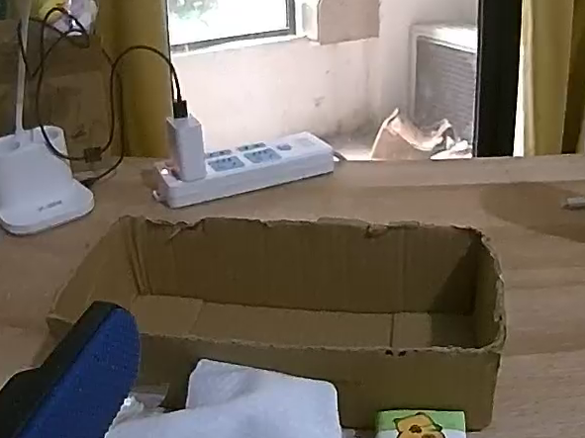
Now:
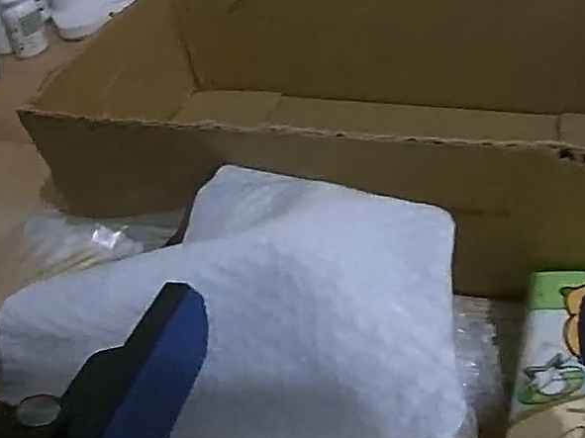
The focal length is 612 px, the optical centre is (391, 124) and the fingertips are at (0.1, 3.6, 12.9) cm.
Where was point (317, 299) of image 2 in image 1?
[277, 428]
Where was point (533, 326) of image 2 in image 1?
out of view
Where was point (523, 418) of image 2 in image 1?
out of view
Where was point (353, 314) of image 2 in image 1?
[296, 434]
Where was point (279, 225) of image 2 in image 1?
[249, 397]
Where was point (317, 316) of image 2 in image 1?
[278, 435]
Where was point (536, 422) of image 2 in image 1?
out of view
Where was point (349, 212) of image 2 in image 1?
[284, 387]
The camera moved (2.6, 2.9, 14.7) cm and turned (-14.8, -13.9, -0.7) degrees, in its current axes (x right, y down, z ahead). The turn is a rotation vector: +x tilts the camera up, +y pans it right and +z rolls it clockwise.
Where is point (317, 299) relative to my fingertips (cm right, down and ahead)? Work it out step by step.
Match in image 1: (277, 428)
Lens distortion: too large to triangulate
Depth by eye ≈ 11.5 cm
Right of the camera = (x − centre x) × depth / focal length = (317 − 391) × 11.5 / 612 = -1.4 cm
Down from the camera = (y − centre y) × depth / focal length = (299 − 124) × 11.5 / 612 = 3.3 cm
Offset = (right, down, depth) − fingertips = (-1.4, 3.3, 11.5) − (0.1, 3.6, 12.9) = (-1.5, -0.3, -1.4) cm
Between the fingers? yes
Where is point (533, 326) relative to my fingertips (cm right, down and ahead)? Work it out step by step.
Match in image 1: out of view, so can't triangulate
Depth by eye ≈ 15.5 cm
Right of the camera ≈ 3.8 cm
Down from the camera ≈ 5.4 cm
Offset = (right, down, depth) − fingertips = (3.8, 5.4, 15.5) − (0.1, 3.6, 12.9) = (3.7, 1.8, 2.6) cm
Between the fingers? no
